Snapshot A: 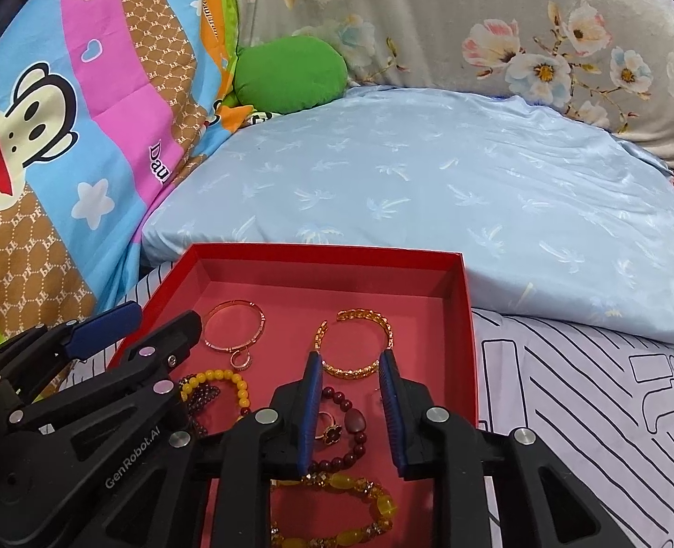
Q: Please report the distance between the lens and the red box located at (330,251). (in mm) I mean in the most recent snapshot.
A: about 225 millimetres
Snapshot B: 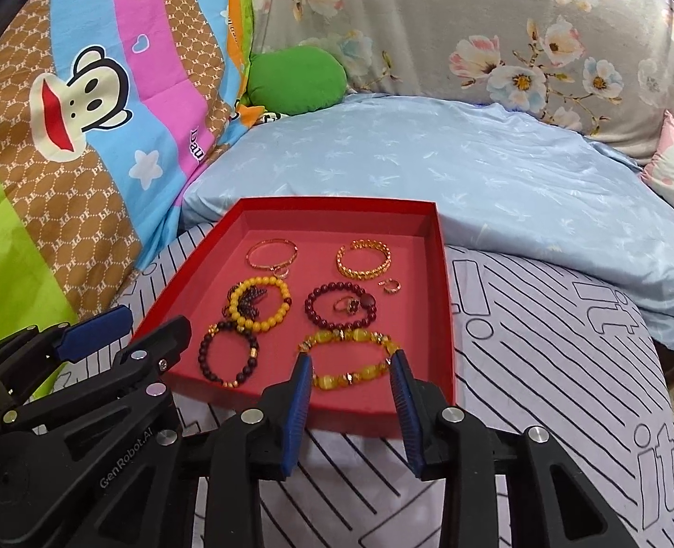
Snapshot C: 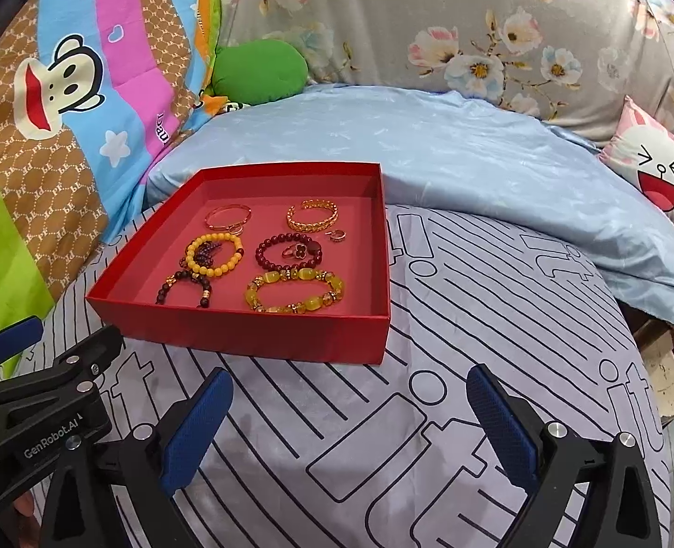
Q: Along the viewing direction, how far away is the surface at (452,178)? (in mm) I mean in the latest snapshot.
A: about 344 millimetres
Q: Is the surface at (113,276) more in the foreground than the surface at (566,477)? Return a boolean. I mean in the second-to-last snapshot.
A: false
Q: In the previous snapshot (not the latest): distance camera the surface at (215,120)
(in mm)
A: about 516 millimetres
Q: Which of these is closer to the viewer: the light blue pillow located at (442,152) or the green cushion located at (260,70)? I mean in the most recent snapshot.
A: the light blue pillow
